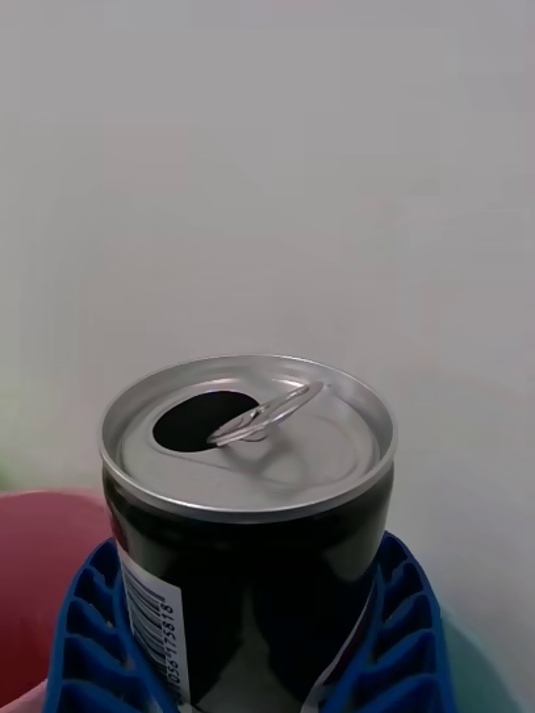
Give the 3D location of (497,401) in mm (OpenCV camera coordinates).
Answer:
(97, 19, 221)

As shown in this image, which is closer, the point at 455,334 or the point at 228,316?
the point at 455,334

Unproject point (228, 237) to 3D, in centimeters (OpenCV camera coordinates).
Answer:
(-2.0, -5.9, 26.0)

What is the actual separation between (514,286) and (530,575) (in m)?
0.135

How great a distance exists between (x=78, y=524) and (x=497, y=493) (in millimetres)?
260

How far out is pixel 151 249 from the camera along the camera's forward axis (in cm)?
28.3

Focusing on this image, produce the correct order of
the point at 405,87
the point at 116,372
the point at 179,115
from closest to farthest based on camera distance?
the point at 405,87 < the point at 179,115 < the point at 116,372

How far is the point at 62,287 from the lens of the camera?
32.2 cm

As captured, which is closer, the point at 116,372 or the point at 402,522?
the point at 402,522

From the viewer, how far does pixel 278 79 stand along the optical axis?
23.2 cm

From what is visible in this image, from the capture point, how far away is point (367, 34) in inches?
8.41

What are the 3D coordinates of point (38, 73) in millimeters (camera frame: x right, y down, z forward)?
(-128, -159, 285)

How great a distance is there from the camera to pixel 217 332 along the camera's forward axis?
278 millimetres

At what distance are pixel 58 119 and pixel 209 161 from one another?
102 millimetres

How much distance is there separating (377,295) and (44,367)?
0.242 m

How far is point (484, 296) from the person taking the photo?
0.214 m

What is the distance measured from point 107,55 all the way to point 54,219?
96 mm

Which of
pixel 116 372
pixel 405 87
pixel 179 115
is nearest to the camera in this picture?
pixel 405 87

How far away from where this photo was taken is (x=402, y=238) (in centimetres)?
22.3

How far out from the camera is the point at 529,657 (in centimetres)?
25.5

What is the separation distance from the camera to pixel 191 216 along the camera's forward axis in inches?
10.49

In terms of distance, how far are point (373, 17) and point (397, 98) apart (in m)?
0.034

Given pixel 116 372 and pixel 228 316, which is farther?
pixel 116 372
